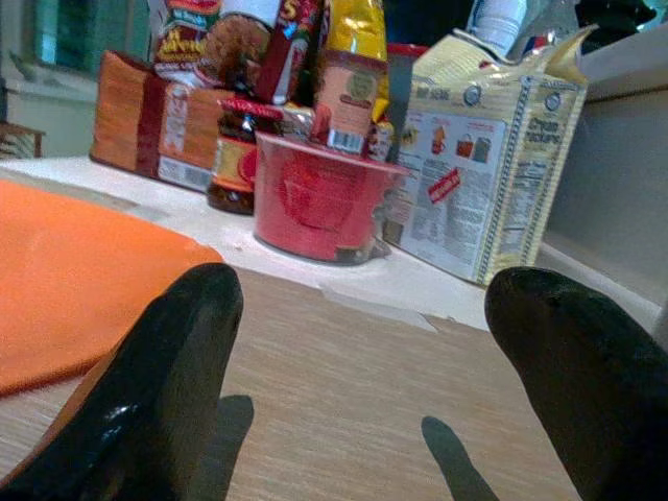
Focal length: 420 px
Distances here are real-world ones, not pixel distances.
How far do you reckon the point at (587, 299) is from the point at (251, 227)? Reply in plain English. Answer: The point at (587, 299) and the point at (251, 227) sit about 35 centimeters from each other.
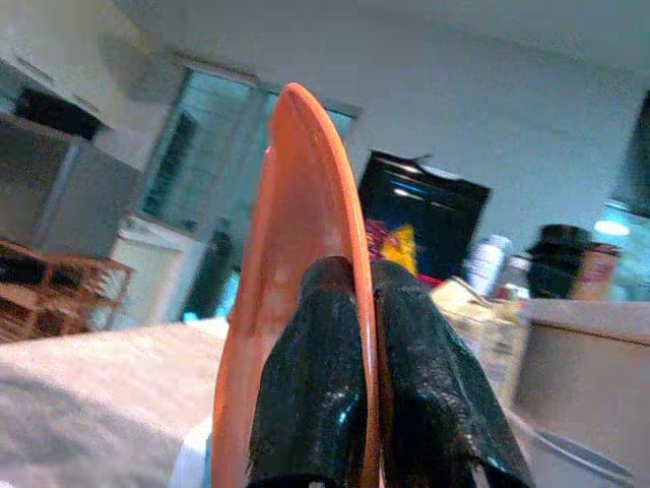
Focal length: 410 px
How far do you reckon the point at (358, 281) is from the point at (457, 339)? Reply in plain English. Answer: The point at (358, 281) and the point at (457, 339) sit about 2 centimeters from each other.
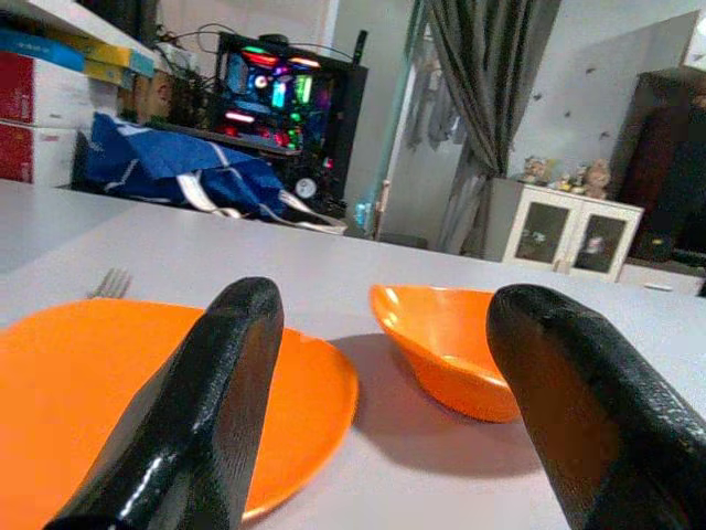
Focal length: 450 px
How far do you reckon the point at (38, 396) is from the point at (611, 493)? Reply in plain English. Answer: The point at (38, 396) and the point at (611, 493) sit about 28 centimeters from each other.
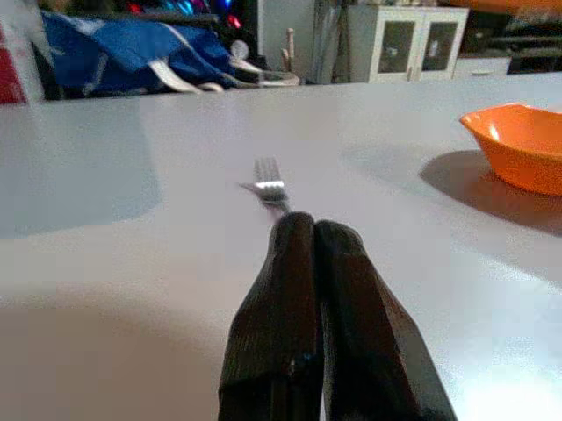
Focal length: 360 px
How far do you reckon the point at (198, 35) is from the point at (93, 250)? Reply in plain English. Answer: The point at (198, 35) and the point at (93, 250) sit about 69 centimeters from each other.
